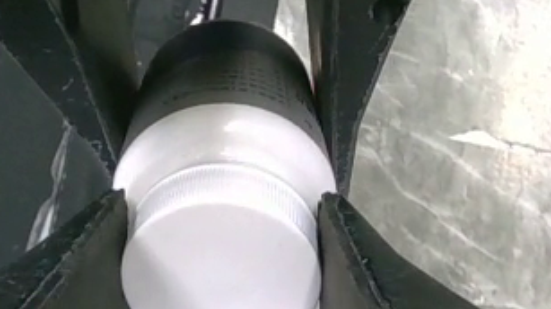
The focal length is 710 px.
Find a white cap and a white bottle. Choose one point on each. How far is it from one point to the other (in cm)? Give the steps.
White cap: at (221, 256), depth ≈ 13.2 cm
White bottle: at (225, 175), depth ≈ 13.4 cm
Gap across the image ≈ 1.5 cm
Depth gap = 13.4 - 13.2 = 0.2 cm
Total distance = √(gap across the image² + depth gap²) = √(1.5² + 0.2²) = 1.5 cm
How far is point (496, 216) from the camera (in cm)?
34.6
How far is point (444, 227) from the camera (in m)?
0.35
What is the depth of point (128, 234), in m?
0.14
